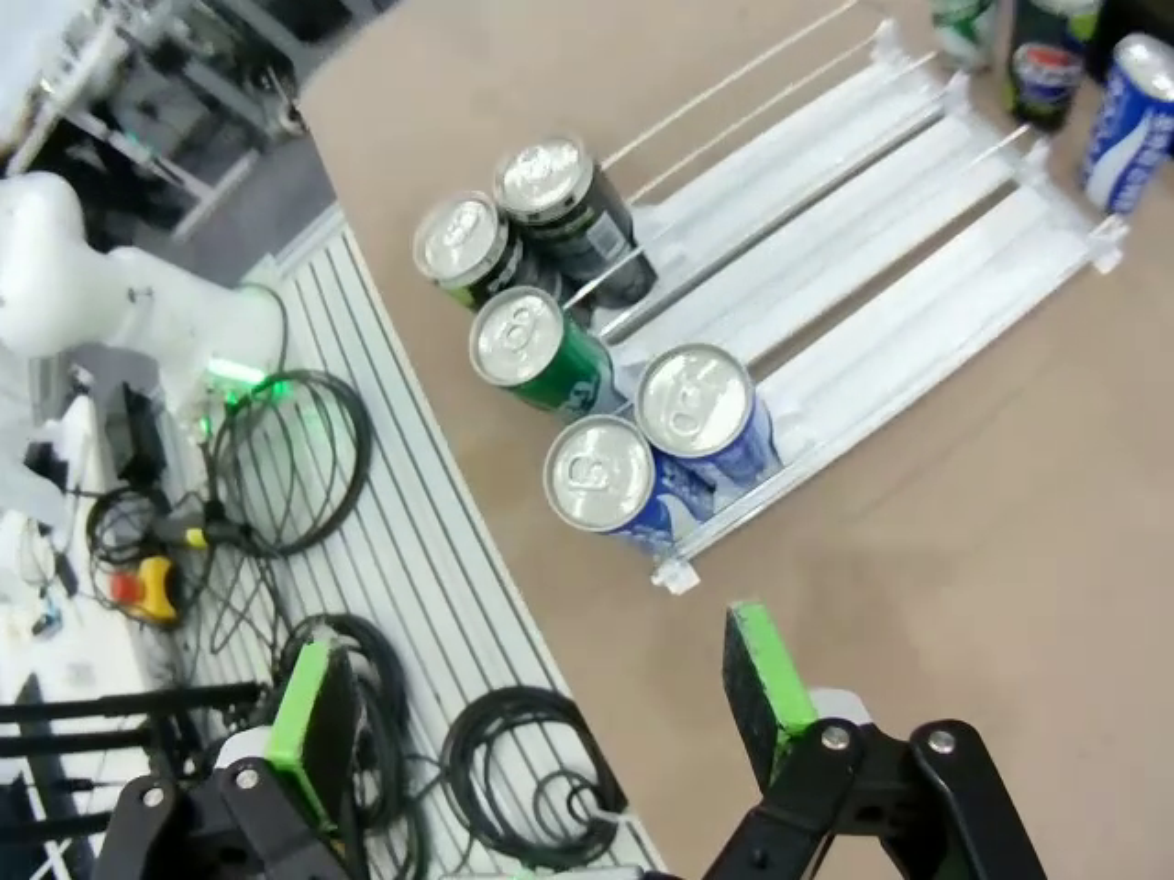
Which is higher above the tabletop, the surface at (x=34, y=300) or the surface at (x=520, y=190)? surface at (x=34, y=300)
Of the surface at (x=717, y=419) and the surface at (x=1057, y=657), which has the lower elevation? surface at (x=1057, y=657)
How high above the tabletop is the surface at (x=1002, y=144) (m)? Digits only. 0.016
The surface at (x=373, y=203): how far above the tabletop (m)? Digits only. 0.000
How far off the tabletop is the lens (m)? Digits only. 0.408
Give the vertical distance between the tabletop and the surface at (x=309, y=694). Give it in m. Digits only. 0.320
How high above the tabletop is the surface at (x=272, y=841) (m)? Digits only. 0.348
